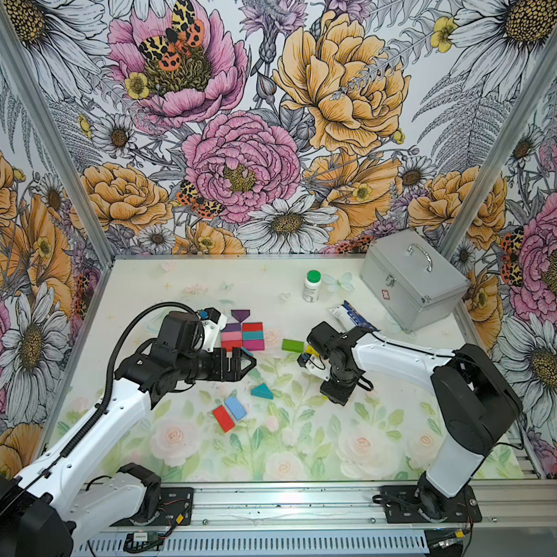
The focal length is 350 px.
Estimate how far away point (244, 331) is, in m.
1.031
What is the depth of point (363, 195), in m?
1.090
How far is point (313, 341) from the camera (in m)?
0.796
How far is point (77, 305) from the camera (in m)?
1.084
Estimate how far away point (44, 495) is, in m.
0.404
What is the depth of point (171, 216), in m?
1.150
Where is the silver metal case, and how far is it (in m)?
(397, 269), 0.992 m
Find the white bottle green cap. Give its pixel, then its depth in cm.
(310, 291), 107.7 cm
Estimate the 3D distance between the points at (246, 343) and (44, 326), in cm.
53.2
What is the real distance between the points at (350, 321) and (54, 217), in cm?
87.8
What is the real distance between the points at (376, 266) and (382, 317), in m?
0.159
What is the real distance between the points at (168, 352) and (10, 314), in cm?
44.7
